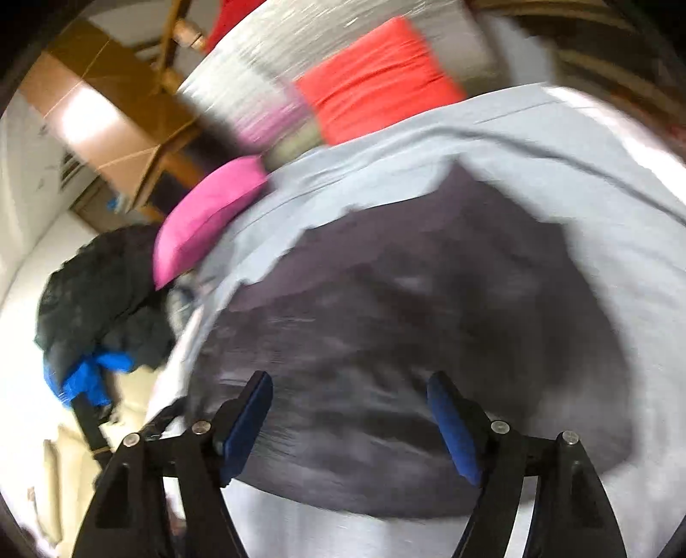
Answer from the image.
<question>At what distance from the camera does the spot at pixel <490, 100> appear (inches)?</question>
<answer>13.2 in.</answer>
<question>which one is more distant the spot at pixel <309, 298> or the spot at pixel <393, 267></question>
<answer>The spot at pixel <309, 298>.</answer>
<question>Estimate, in the real 3D scene, the distance from the spot at pixel <434, 215> to the spot at pixel <431, 270>. Answer in inches.</question>
<answer>2.6 in.</answer>
